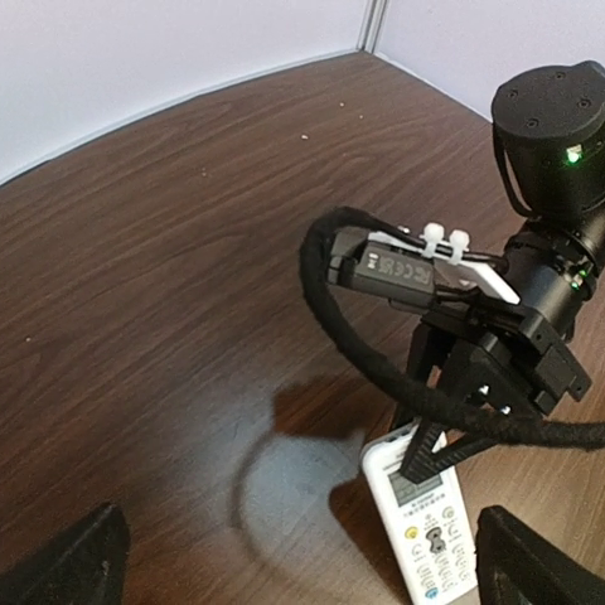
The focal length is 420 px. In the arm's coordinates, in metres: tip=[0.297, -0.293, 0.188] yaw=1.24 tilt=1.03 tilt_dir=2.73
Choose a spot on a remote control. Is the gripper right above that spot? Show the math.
Remote control: pixel (425, 517)
Where the gripper would land: (261, 556)
Offset right in the image ≈ 0.090 m
Offset up in the image ≈ 0.019 m
Image right, in the arm's axes = (cos(yaw), sin(yaw)) = (cos(1.24), sin(1.24)) = (0.325, 0.946)
Image up, in the arm's axes = (-sin(yaw), cos(yaw)) = (-0.946, 0.325)
Move = offset right × image right + offset up × image up = 0.090 × (0.325, 0.946) + 0.019 × (-0.946, 0.325) = (0.011, 0.091) m
Target = tip + move = (0.297, -0.293) + (0.011, 0.091) = (0.308, -0.202) m
Distance to move = √(0.011² + 0.091²) = 0.092 m
Lined up (within 0.02 m)? 0.092 ≥ 0.02, so no
